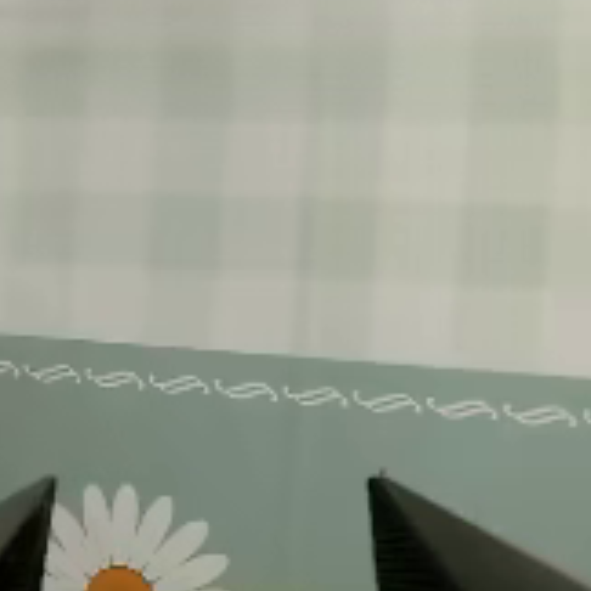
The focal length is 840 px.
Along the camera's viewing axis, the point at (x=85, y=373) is 0.433 metres out.
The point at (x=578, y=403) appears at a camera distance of 0.403 metres.
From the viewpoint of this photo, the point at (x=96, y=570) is 0.419 metres away.
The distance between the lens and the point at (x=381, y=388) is 0.415 metres.
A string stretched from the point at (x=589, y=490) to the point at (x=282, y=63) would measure 0.256 metres.
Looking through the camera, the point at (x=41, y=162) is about 0.448 metres away.
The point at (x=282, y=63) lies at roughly 0.439 metres from the camera.
